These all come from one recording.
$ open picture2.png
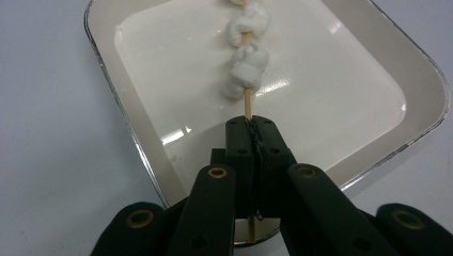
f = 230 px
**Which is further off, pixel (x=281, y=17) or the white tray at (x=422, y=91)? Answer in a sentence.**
Depth comparison of pixel (x=281, y=17) and the white tray at (x=422, y=91): the farther is pixel (x=281, y=17).

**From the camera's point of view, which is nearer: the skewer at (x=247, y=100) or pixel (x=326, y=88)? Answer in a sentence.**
Of the skewer at (x=247, y=100) and pixel (x=326, y=88), the camera is closer to the skewer at (x=247, y=100).

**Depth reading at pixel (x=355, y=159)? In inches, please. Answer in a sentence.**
Pixel (x=355, y=159) appears at a camera distance of 4.6 in.

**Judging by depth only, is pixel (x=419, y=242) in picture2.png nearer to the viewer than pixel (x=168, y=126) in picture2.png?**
yep

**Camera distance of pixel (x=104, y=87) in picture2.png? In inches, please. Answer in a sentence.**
Pixel (x=104, y=87) in picture2.png is at a depth of 5.0 in.

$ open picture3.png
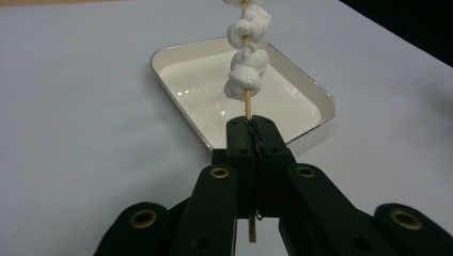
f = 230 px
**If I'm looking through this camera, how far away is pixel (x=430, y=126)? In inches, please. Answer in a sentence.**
From where the picture was taken, pixel (x=430, y=126) is about 10.9 in away.

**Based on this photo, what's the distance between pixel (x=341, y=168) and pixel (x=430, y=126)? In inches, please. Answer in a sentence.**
The real-world distance between pixel (x=341, y=168) and pixel (x=430, y=126) is approximately 6.5 in.

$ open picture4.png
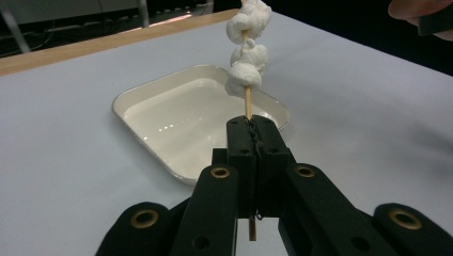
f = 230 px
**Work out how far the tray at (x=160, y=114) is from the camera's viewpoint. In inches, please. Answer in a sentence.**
The z-distance from the camera to the tray at (x=160, y=114) is 10.3 in.

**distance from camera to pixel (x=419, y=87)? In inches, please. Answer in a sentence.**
Along the camera's viewing axis, pixel (x=419, y=87) is 14.5 in out.

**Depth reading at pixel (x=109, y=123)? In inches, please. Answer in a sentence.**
The range from the camera to pixel (x=109, y=123) is 9.8 in.

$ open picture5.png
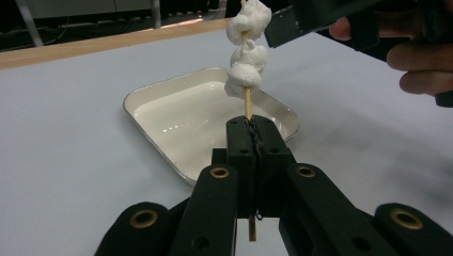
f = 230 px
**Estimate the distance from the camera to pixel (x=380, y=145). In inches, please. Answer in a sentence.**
From the viewpoint of this photo, pixel (x=380, y=145) is 10.7 in away.

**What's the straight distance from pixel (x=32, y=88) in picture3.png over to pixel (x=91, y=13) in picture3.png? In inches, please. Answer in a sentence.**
The straight-line distance between pixel (x=32, y=88) in picture3.png and pixel (x=91, y=13) in picture3.png is 5.4 in.

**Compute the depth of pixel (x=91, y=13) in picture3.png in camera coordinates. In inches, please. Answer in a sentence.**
Seen from the camera, pixel (x=91, y=13) in picture3.png lies at a depth of 11.0 in.

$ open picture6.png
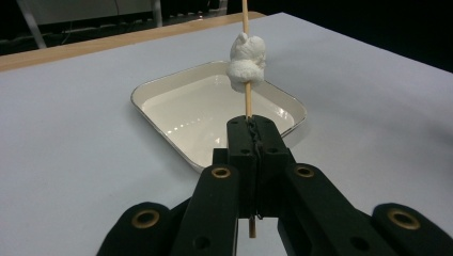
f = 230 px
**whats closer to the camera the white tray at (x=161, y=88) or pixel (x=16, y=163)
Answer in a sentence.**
Measured from the camera, the closer of the white tray at (x=161, y=88) and pixel (x=16, y=163) is pixel (x=16, y=163).

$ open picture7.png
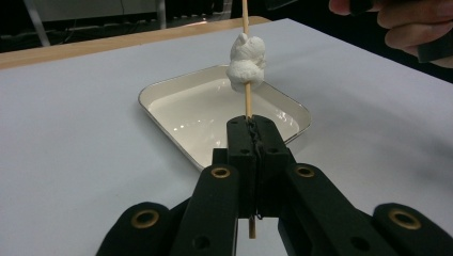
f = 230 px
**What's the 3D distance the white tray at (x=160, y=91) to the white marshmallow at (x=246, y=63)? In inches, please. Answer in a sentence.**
A straight line from the white tray at (x=160, y=91) to the white marshmallow at (x=246, y=63) would be 6.3 in long.

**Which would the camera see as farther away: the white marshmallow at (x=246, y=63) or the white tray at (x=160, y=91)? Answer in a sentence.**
As for the white marshmallow at (x=246, y=63) and the white tray at (x=160, y=91), the farther away is the white tray.

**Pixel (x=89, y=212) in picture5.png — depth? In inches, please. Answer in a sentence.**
The distance from the camera to pixel (x=89, y=212) in picture5.png is 6.7 in.

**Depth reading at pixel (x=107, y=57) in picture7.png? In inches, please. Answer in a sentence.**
Pixel (x=107, y=57) in picture7.png is at a depth of 13.4 in.

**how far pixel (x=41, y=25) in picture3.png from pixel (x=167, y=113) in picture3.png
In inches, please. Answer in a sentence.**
From pixel (x=41, y=25) in picture3.png to pixel (x=167, y=113) in picture3.png it is 7.1 in.

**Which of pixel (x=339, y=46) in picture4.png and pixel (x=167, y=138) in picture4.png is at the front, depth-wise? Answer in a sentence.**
Comparing how far pixel (x=339, y=46) in picture4.png and pixel (x=167, y=138) in picture4.png are from the camera, the nearer is pixel (x=167, y=138) in picture4.png.

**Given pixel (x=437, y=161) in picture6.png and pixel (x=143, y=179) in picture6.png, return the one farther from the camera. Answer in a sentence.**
As for pixel (x=437, y=161) in picture6.png and pixel (x=143, y=179) in picture6.png, the farther away is pixel (x=437, y=161) in picture6.png.

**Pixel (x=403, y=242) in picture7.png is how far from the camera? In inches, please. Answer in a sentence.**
Pixel (x=403, y=242) in picture7.png appears at a camera distance of 1.9 in.

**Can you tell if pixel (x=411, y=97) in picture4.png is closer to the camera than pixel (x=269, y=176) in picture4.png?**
nope

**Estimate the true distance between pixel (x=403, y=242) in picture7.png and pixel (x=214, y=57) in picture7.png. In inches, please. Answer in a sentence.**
The distance of pixel (x=403, y=242) in picture7.png from pixel (x=214, y=57) in picture7.png is about 14.3 in.

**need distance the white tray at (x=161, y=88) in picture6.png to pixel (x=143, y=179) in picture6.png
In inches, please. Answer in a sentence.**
The real-world distance between the white tray at (x=161, y=88) in picture6.png and pixel (x=143, y=179) in picture6.png is approximately 4.9 in.

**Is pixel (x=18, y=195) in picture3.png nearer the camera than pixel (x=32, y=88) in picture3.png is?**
yep

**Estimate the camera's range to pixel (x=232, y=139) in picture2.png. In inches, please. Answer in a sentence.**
Looking through the camera, pixel (x=232, y=139) in picture2.png is about 3.3 in away.

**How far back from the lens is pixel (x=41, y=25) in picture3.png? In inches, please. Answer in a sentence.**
The scene depth at pixel (x=41, y=25) in picture3.png is 9.7 in.

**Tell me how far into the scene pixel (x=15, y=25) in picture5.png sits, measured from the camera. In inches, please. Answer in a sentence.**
The range from the camera to pixel (x=15, y=25) in picture5.png is 56.0 in.

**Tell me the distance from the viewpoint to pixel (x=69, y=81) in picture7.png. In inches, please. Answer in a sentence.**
The camera is separated from pixel (x=69, y=81) in picture7.png by 11.2 in.

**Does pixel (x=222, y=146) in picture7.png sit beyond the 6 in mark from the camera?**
yep

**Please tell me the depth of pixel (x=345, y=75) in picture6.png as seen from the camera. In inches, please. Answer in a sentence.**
Seen from the camera, pixel (x=345, y=75) in picture6.png lies at a depth of 14.4 in.

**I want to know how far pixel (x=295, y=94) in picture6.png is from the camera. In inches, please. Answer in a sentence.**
The depth of pixel (x=295, y=94) in picture6.png is 12.2 in.

